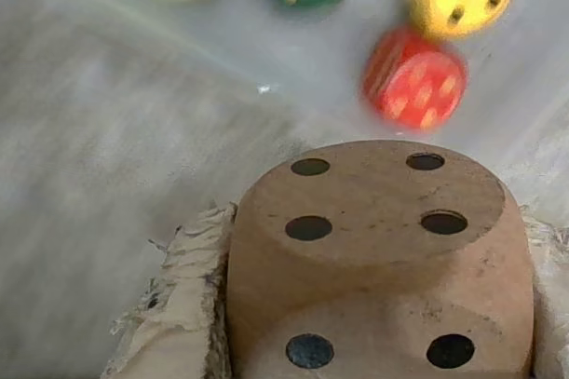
- For grasp planning: is the width of the red die more than 2 cm?
- yes
- Determine whether the red die must move left or right to become horizontally centred in the image.
- left
